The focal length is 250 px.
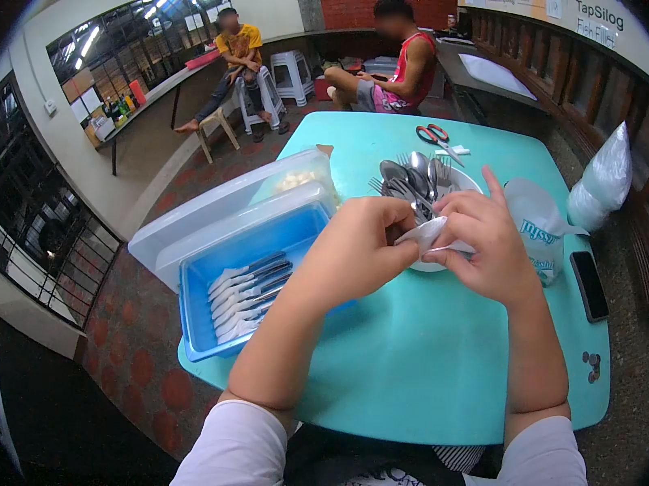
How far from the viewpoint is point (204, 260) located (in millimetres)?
445

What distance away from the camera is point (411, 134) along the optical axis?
0.669 metres

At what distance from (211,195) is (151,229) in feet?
0.304

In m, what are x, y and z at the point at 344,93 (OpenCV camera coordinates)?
(0.112, -0.905, 1.305)

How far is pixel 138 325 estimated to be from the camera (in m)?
1.219

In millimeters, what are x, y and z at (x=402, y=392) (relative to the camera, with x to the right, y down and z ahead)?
(116, 223, 311)

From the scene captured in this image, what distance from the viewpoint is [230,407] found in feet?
0.723

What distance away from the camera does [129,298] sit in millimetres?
1364

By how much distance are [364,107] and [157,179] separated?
6.370ft

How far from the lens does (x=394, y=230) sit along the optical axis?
0.224m

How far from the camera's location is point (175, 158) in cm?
204.5

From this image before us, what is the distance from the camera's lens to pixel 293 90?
239.8 centimetres

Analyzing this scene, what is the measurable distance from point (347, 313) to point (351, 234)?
0.836 feet

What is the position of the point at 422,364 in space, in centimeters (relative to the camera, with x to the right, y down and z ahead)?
(15.1, 18.7, 32.9)

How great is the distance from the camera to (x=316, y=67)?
2311 mm
